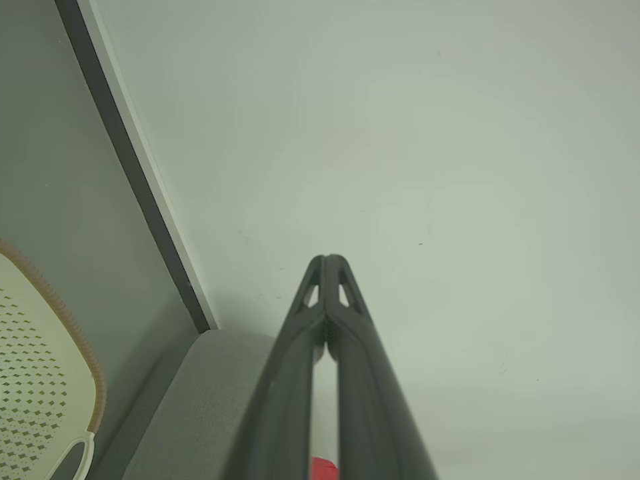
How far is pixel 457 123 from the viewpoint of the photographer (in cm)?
53.5

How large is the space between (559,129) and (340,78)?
0.365 metres

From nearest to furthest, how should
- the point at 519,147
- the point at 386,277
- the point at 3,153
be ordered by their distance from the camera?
the point at 3,153
the point at 519,147
the point at 386,277

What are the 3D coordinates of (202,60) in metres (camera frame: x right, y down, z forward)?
(-0.186, -0.285, 0.519)

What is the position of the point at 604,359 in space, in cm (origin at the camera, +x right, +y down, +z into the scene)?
(66.3, 27.8, 70.7)

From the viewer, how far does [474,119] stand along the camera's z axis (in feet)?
1.734

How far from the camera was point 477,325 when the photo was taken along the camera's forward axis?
0.723m

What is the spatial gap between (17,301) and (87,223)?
0.276 metres

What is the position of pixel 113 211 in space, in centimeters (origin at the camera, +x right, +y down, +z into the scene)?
(-39.8, -5.5, 62.1)

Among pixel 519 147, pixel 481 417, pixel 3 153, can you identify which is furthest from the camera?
pixel 481 417

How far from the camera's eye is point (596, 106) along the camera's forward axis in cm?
49.3

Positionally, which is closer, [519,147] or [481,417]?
[519,147]

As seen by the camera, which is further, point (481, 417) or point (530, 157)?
point (481, 417)

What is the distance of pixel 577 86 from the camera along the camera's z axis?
485mm

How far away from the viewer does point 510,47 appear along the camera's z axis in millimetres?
476

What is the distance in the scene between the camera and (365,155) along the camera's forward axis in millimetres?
575

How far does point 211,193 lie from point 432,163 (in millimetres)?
414

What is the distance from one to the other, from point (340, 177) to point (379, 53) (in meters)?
0.205

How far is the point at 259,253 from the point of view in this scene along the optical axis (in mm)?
696

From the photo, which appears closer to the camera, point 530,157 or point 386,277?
point 530,157

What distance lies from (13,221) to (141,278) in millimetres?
274

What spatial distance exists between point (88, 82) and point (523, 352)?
102.8 centimetres

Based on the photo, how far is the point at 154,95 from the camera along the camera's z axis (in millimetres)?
552
